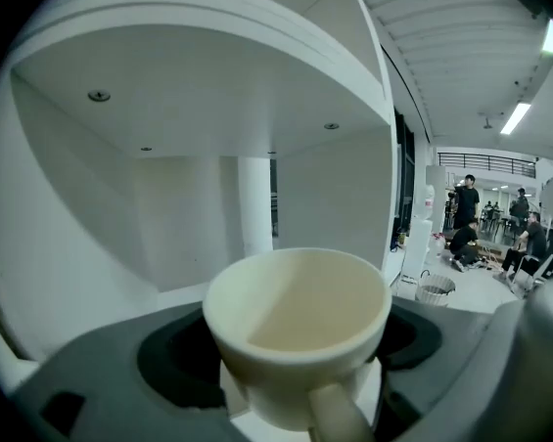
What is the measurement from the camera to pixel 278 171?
0.965 ft

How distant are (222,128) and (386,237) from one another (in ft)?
0.711

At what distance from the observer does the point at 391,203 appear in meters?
0.123

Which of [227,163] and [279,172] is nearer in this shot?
[279,172]

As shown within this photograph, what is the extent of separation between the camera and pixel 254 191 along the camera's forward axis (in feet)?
1.273

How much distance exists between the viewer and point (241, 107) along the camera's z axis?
112 millimetres

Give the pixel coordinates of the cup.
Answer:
(299, 317)

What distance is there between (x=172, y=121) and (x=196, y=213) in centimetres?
22.4

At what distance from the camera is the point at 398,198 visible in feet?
6.661

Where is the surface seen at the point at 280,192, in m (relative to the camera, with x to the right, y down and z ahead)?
(0.008, -0.058, 0.295)

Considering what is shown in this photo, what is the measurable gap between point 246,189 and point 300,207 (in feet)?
0.616

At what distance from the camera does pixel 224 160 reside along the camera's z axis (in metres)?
0.330

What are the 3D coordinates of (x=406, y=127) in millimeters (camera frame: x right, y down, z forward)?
(2570, -1962, 2064)

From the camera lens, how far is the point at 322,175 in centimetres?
19.5

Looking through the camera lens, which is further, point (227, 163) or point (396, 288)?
point (396, 288)

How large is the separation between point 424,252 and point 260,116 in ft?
7.769

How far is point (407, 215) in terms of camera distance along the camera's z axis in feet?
7.506

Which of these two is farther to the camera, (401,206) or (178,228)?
(401,206)
